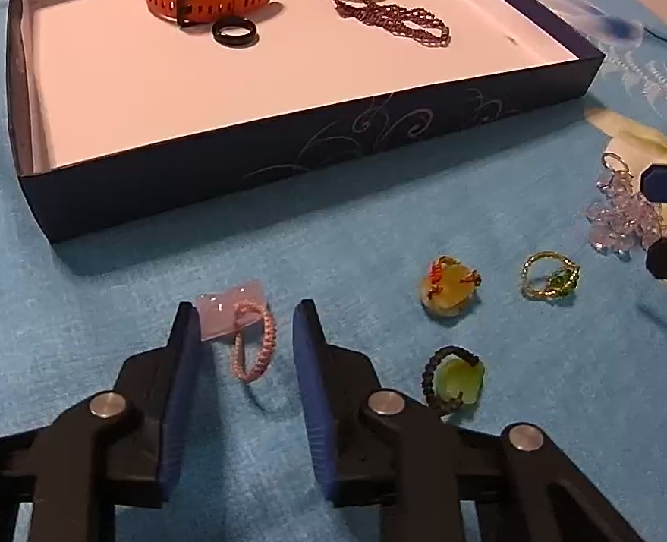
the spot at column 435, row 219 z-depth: 171 mm.
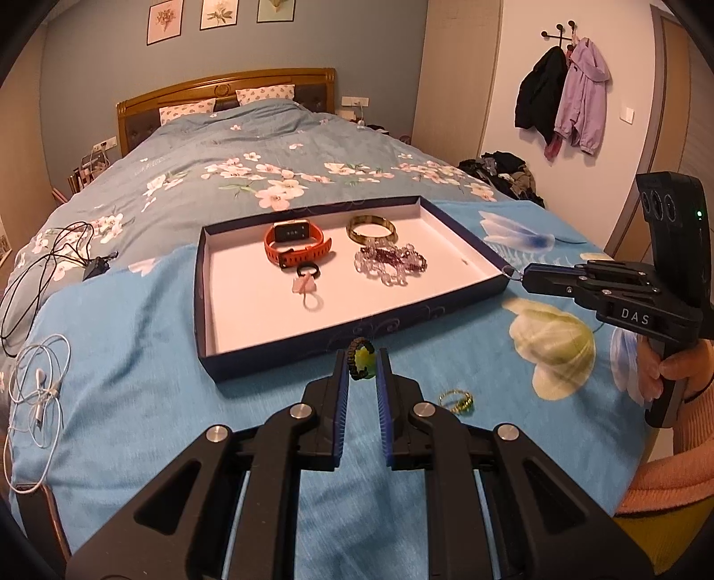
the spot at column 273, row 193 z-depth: 537 mm.
